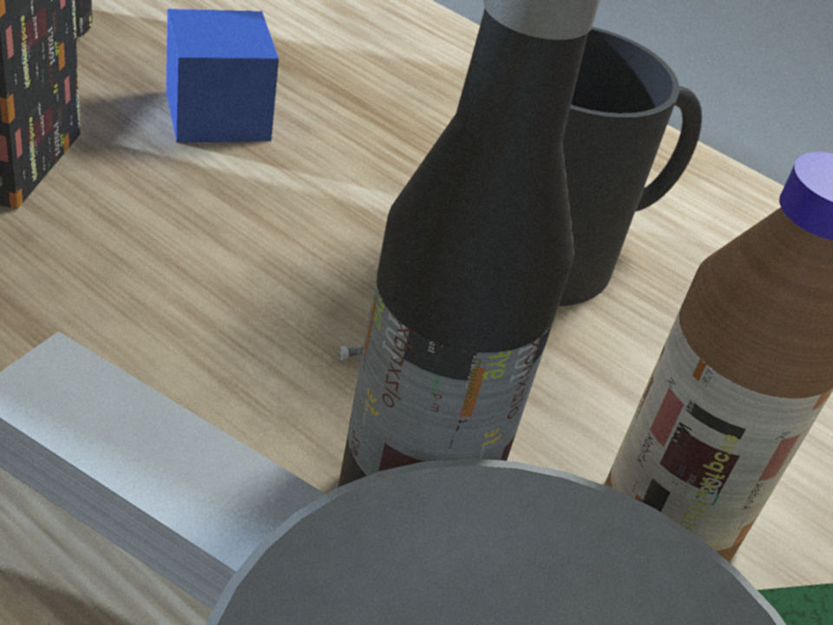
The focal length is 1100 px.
Of the block seen at <220, 75> and the bottle seen at <475, 253>, the camera is farther from the block.
Looking through the camera, the spot at <389, 189> is about 59.3 cm away.
Along the optical axis, the spot at <275, 488> is offset behind the spot at <402, 202> by 5.8 cm.
The camera depth at the spot at <652, 107> is 52.5 cm.
The camera depth at the spot at <3, 1> is 46.3 cm.
The distance between the camera and the spot at <84, 391> comes out to 41.1 cm.
